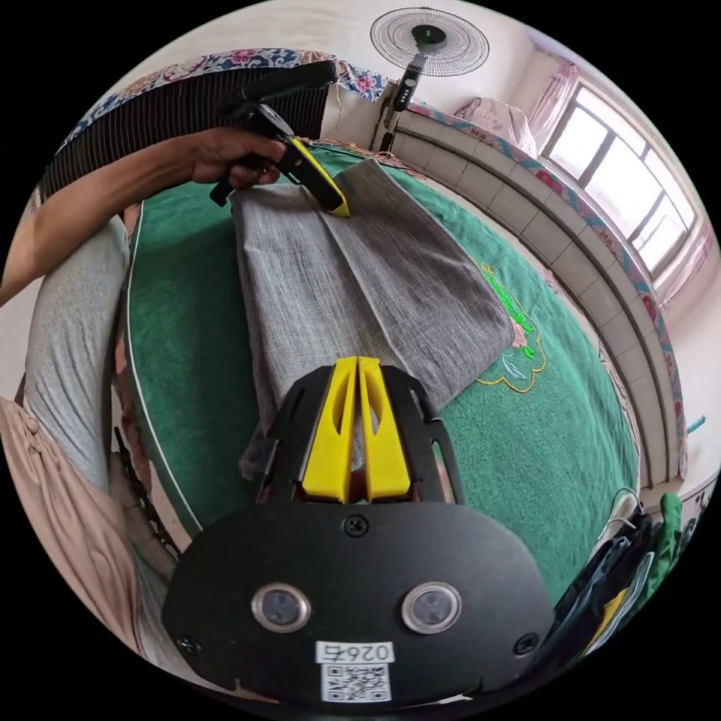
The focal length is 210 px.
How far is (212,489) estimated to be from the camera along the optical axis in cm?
16.7

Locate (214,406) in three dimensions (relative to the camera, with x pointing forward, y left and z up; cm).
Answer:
(20.3, 16.8, -4.5)

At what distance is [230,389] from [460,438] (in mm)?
290

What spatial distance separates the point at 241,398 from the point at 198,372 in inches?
2.71

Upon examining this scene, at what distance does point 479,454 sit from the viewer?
9.81 inches

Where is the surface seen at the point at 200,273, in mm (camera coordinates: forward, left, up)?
(265, 264, 150)

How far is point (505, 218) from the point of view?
1029mm

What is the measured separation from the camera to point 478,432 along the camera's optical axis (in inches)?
10.30

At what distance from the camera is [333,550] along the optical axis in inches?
1.60

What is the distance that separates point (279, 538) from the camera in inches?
1.65

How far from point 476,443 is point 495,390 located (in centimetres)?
9.6

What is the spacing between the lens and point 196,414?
19.4 cm

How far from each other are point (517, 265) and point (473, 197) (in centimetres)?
106.5

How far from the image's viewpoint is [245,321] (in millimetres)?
250

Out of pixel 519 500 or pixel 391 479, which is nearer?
pixel 391 479

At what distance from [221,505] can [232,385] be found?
5.22 inches

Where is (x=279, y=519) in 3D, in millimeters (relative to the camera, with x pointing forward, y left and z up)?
(46, 23, -41)

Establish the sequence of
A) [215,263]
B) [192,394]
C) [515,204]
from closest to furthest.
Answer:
[192,394] < [215,263] < [515,204]

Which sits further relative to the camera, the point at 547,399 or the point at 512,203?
the point at 512,203

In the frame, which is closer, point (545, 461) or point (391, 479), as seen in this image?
point (391, 479)

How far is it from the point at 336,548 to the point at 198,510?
0.229 metres

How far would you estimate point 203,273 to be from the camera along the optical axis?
26.6cm

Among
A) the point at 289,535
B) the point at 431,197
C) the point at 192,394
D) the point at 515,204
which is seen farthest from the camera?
the point at 515,204
